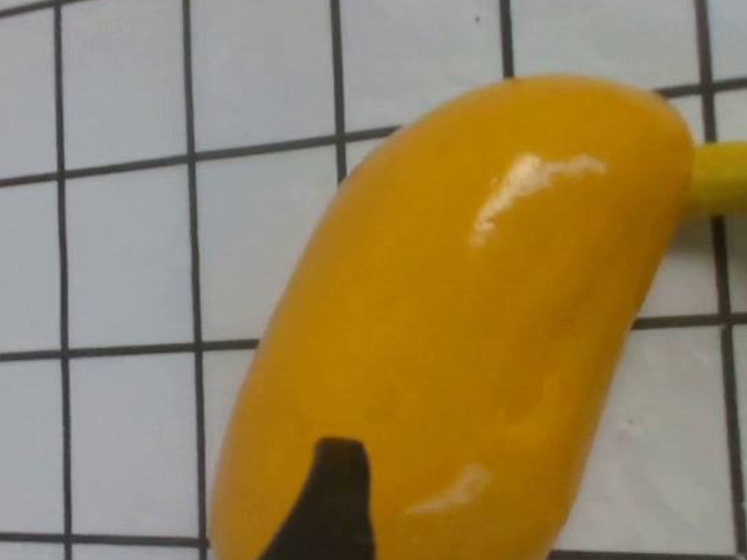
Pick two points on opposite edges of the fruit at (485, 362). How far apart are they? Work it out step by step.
Real size: about 6.3 cm
Endpoints: (301, 258), (596, 425)
Apparent size = sqrt((596 - 301)^2 + (425 - 258)^2) = 339 px
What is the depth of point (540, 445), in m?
0.140
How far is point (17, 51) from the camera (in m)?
0.229
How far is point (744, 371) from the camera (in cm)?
16.4
